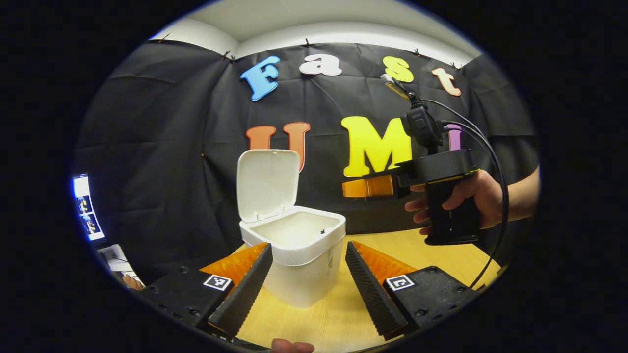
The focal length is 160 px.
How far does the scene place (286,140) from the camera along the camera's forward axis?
0.686 m

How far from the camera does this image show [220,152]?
2.298 ft

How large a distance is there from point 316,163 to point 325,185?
113 mm

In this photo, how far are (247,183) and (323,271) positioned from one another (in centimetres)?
27.7

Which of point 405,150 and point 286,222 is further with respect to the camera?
point 405,150

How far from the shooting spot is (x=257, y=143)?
0.700 m

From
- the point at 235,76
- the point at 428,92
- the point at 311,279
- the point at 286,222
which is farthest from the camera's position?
the point at 235,76

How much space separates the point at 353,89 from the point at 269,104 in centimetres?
43.0

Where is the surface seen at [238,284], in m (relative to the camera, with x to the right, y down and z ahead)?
(-0.045, 0.071, 0.067)

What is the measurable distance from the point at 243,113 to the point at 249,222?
2.191 ft

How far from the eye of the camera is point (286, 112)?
682mm

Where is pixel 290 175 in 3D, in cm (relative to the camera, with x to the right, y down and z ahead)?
(-6.3, -1.6, 42.7)

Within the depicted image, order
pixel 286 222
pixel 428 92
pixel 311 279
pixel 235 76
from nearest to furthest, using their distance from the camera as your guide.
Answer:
pixel 311 279 → pixel 286 222 → pixel 428 92 → pixel 235 76

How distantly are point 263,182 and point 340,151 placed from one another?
41.1 centimetres

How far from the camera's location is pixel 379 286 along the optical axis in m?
0.066

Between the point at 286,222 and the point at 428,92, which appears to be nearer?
the point at 286,222

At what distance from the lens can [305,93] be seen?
665 millimetres

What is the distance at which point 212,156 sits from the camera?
69.9cm

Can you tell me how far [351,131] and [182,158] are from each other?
2.728 ft

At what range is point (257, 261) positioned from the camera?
10.2cm

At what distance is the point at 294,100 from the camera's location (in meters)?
0.674

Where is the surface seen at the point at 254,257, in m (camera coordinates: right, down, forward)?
(-0.048, 0.071, 0.109)

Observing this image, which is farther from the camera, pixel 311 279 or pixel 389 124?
pixel 389 124
